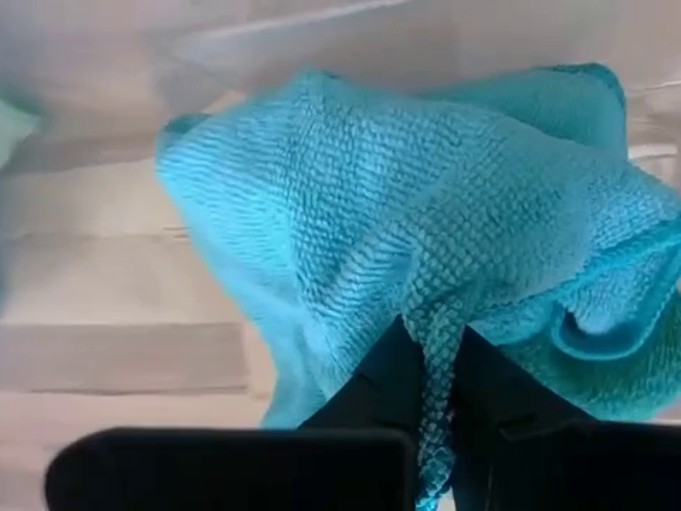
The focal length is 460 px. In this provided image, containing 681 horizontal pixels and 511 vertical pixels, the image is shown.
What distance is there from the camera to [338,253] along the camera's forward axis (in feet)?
0.38

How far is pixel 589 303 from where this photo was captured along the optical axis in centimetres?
11.6

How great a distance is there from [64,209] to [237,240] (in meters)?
0.18

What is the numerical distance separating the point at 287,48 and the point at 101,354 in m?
0.20

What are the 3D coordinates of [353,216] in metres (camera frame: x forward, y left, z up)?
(0.117, -0.004, 0.010)

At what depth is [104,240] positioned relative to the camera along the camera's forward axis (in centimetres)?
26.6

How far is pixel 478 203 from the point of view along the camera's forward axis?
0.10m

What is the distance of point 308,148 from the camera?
0.12m

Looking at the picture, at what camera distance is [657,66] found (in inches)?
6.31

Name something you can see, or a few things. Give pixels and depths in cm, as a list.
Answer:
- waffle-weave turquoise towel (424, 243): 9.9 cm

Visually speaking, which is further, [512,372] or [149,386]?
[149,386]

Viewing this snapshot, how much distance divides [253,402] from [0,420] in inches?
7.65

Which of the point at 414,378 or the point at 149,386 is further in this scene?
the point at 149,386

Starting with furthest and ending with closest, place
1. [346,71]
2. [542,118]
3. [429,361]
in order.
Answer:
[346,71], [542,118], [429,361]

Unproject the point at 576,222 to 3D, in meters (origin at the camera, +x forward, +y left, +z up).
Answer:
(0.106, -0.057, 0.008)

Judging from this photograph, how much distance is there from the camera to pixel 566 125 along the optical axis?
0.448 feet

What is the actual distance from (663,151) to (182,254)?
226 millimetres

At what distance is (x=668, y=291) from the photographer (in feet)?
0.38
